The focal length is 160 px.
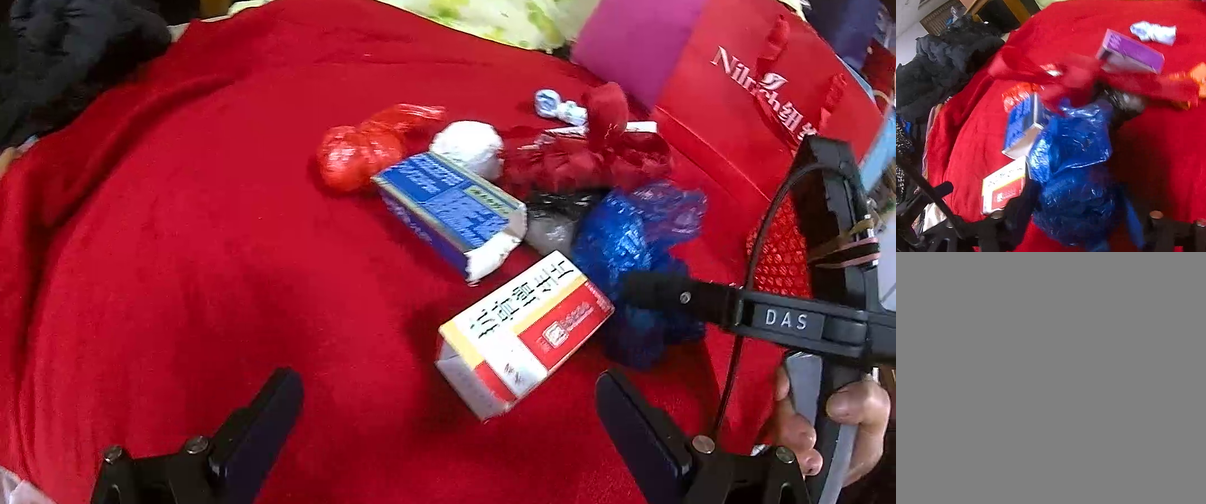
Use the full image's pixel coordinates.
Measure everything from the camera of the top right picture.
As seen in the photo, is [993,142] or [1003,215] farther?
[993,142]

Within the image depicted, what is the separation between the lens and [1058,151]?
0.109 m

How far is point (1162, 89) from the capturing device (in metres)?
0.102

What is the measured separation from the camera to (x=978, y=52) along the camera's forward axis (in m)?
0.587

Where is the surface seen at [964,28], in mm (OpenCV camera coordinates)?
(-583, -629, 812)

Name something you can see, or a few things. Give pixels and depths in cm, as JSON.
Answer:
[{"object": "crumpled blue plastic bag", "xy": [1075, 164], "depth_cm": 10.0}, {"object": "purple box", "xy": [1131, 52], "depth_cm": 9.2}]

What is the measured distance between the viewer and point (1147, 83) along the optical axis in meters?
0.104

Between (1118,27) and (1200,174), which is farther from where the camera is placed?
(1118,27)

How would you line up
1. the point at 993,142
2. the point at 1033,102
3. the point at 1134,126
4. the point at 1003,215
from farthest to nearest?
the point at 993,142 → the point at 1033,102 → the point at 1134,126 → the point at 1003,215

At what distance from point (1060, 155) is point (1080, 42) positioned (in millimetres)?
356

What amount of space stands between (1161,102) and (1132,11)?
1.288ft

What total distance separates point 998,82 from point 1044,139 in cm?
47.5

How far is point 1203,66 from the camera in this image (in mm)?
112

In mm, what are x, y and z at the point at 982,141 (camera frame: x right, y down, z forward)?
(-152, 31, 339)

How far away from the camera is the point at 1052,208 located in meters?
0.095

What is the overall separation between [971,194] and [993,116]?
7.19 inches

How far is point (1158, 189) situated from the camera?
0.345 feet

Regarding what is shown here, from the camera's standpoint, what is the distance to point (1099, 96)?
0.130m
